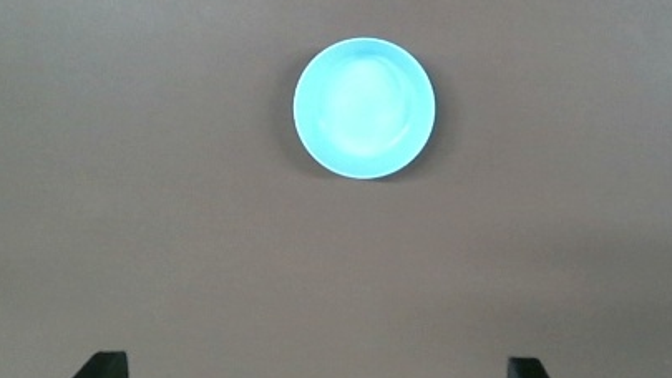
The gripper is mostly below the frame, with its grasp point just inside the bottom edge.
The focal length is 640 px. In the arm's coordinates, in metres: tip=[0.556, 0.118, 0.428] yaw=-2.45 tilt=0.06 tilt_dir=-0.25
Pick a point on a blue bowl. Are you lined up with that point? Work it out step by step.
Blue bowl: at (365, 108)
Spot straight below the gripper: (364, 170)
Offset right in the image ≈ 0.001 m
Offset up in the image ≈ 0.053 m
Image right, in the arm's axes = (cos(yaw), sin(yaw)) = (cos(-2.45), sin(-2.45)) = (-0.770, -0.638)
Image up, in the arm's axes = (-sin(yaw), cos(yaw)) = (0.638, -0.770)
Move = offset right * image right + offset up * image up = 0.001 * (-0.770, -0.638) + 0.053 * (0.638, -0.770) = (0.033, -0.041) m
Goal = tip + move = (0.556, 0.118) + (0.033, -0.041) = (0.589, 0.077) m
Distance to move = sqrt(0.033^2 + (-0.041)^2) = 0.053 m
Lined up (within 0.02 m)? 0.053 >= 0.02, so no
